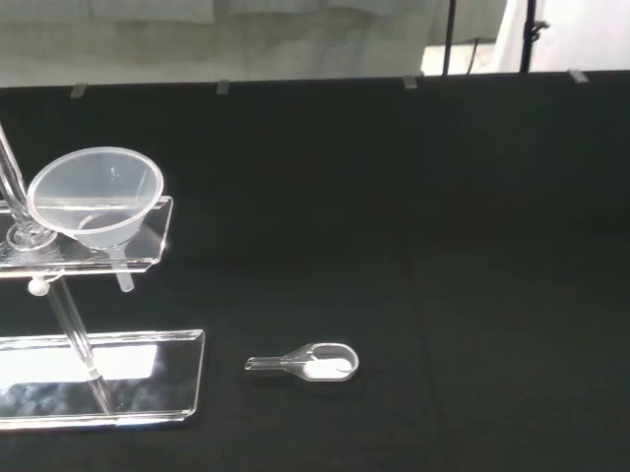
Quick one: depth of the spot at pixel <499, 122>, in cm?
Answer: 90.8 centimeters.
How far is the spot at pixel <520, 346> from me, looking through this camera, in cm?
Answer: 59.6 centimeters.
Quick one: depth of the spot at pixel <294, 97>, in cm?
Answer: 96.4 centimeters.
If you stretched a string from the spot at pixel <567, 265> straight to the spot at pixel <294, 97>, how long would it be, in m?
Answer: 0.497 meters.
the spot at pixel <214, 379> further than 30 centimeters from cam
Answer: Yes.
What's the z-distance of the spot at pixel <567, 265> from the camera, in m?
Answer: 0.681 meters.
